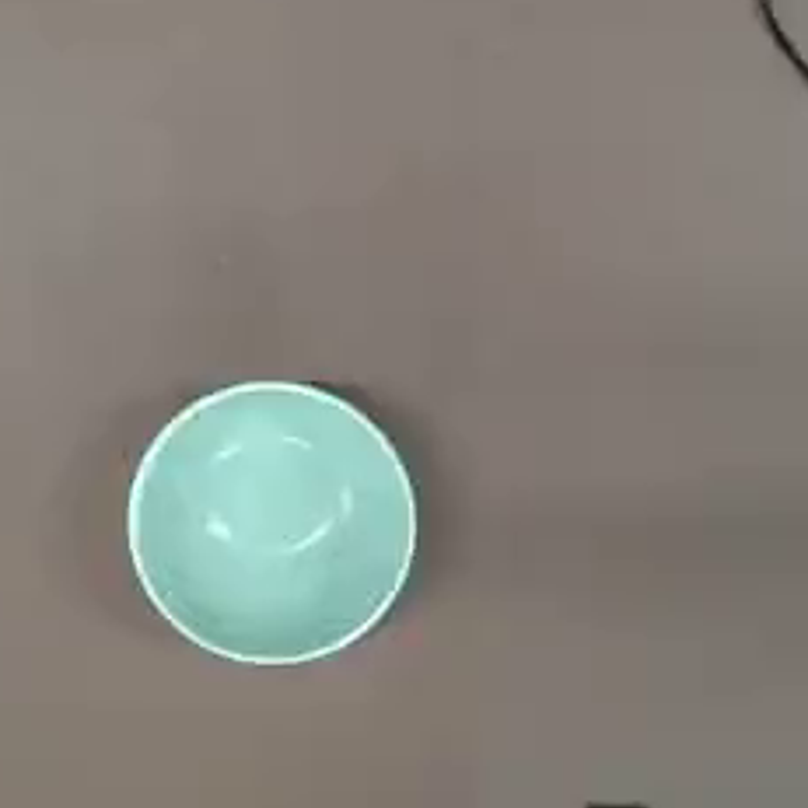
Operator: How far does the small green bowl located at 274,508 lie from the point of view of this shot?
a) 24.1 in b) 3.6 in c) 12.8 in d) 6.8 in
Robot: a) 24.1 in
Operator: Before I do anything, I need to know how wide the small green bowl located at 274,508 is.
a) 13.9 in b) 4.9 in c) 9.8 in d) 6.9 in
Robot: b) 4.9 in
